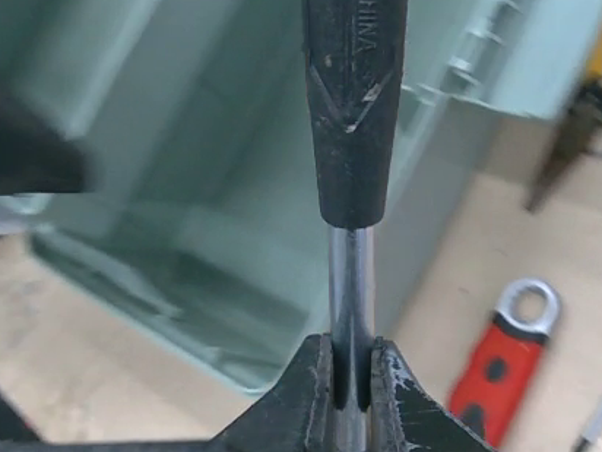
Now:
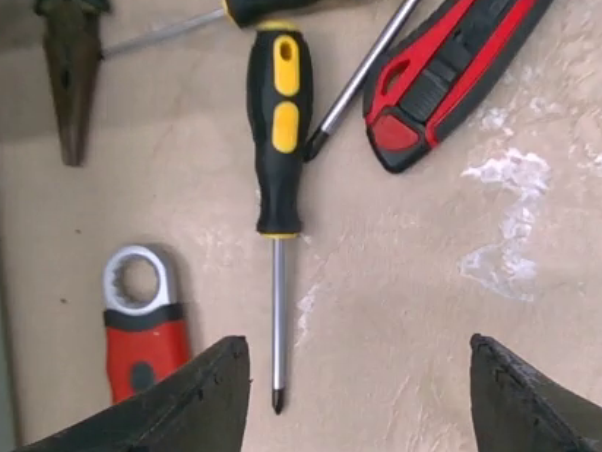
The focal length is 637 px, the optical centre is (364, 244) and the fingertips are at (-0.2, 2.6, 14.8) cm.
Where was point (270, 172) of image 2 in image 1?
out of view
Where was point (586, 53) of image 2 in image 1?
out of view
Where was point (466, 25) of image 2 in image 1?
out of view
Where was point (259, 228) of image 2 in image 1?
out of view
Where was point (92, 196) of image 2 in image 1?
[527, 236]
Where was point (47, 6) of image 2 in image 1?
[578, 108]
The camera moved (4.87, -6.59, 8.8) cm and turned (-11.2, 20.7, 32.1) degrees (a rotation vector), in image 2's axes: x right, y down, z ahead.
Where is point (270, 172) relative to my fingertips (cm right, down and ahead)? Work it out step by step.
Match in image 1: out of view, so can't triangulate
Depth by eye ≈ 24.8 cm
Right of the camera = (x - centre x) × depth / focal length = (270 - 364) × 24.8 / 637 = -3.7 cm
Down from the camera = (y - centre y) × depth / focal length = (172 - 244) × 24.8 / 637 = -2.8 cm
Offset = (right, down, depth) - fingertips = (-3.7, -2.8, 24.8) - (-0.2, 2.6, 14.8) = (-3.5, -5.4, 10.0) cm
Would the fingertips close on that exact spot? no
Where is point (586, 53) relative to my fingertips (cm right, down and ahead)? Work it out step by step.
Match in image 1: out of view, so can't triangulate
Depth by eye ≈ 24.8 cm
Right of the camera = (x - centre x) × depth / focal length = (586 - 364) × 24.8 / 637 = 8.6 cm
Down from the camera = (y - centre y) × depth / focal length = (53 - 244) × 24.8 / 637 = -7.4 cm
Offset = (right, down, depth) - fingertips = (8.6, -7.4, 24.8) - (-0.2, 2.6, 14.8) = (8.8, -10.0, 10.0) cm
Would the fingertips close on that exact spot? no
